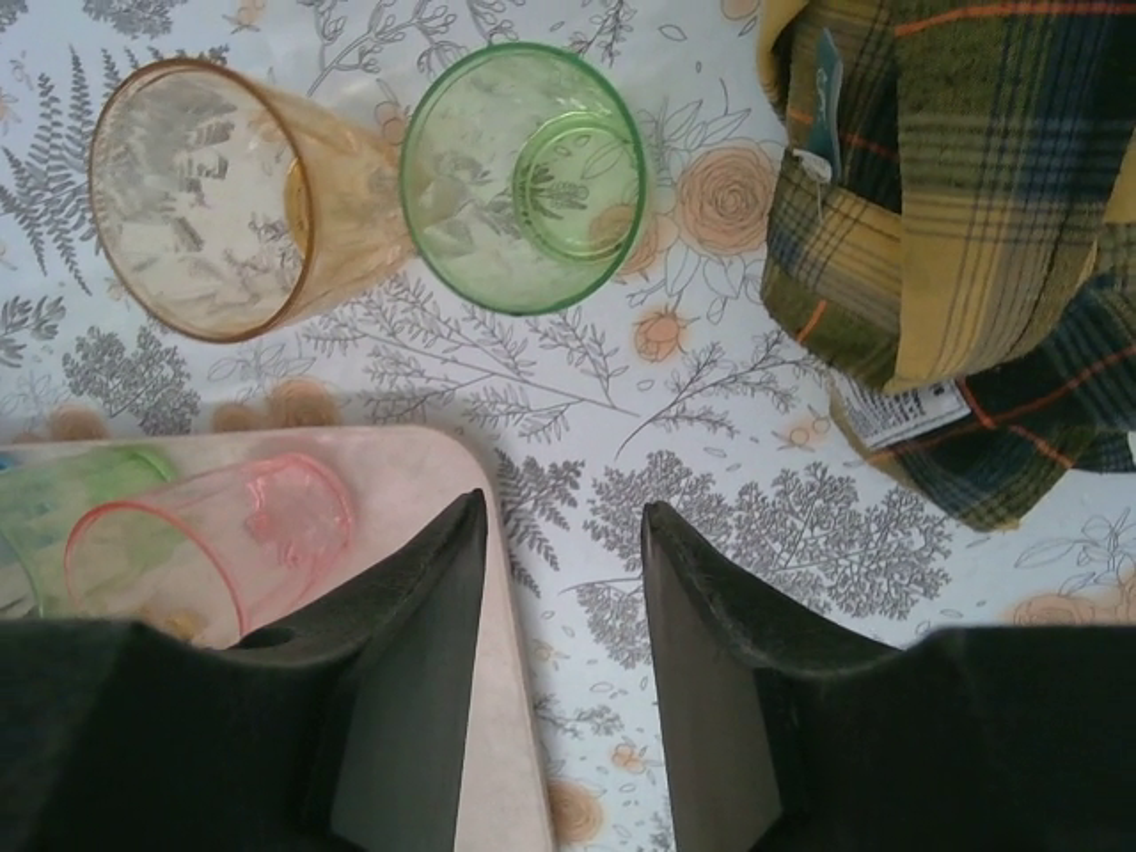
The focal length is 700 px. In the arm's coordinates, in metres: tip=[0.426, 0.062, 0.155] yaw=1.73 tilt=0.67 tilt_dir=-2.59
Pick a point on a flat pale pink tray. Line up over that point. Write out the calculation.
Flat pale pink tray: at (501, 765)
Spot straight below the gripper: (672, 385)
Gap right in the picture: about -0.080 m
Gap up in the picture: about -0.204 m
Picture right, in the arm's axes = (cos(yaw), sin(yaw)) = (cos(1.73), sin(1.73)) = (-0.159, 0.987)
Picture up, in the arm's axes = (-sin(yaw), cos(yaw)) = (-0.987, -0.159)
Move = gap right * picture right + gap up * picture up = -0.080 * (-0.159, 0.987) + (-0.204) * (-0.987, -0.159) = (0.214, -0.047) m
Target = tip + move = (0.426, 0.062) + (0.214, -0.047) = (0.640, 0.015) m
Length of the move = sqrt(0.214^2 + (-0.047)^2) = 0.219 m
Lined up before moving (within 0.02 m)? 0.219 >= 0.02, so no
